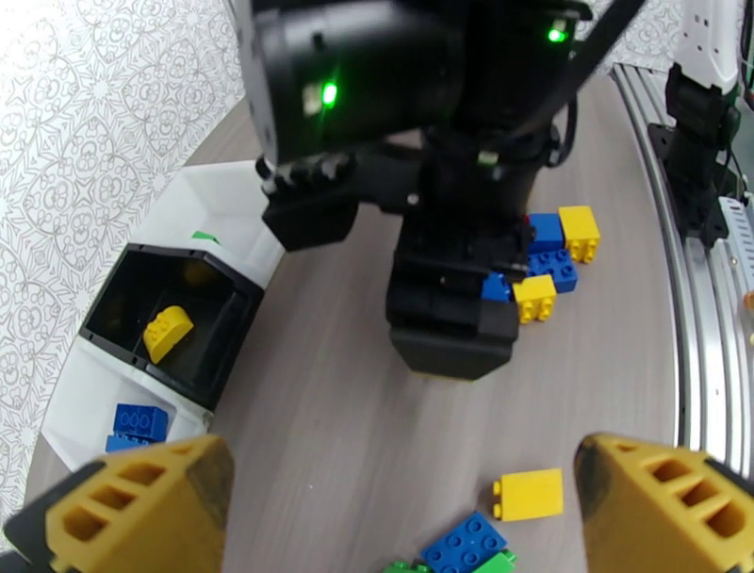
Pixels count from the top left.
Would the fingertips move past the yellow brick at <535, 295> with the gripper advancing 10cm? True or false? false
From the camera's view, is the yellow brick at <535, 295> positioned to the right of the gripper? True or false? true
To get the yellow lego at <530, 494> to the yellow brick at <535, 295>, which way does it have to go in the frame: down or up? up
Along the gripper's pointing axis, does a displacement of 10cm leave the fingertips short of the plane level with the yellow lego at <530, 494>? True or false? false
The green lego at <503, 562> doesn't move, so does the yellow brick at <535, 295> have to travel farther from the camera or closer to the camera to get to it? closer
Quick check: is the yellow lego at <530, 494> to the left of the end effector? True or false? false
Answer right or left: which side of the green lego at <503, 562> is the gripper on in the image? left
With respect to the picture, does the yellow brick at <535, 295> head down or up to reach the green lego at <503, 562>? down
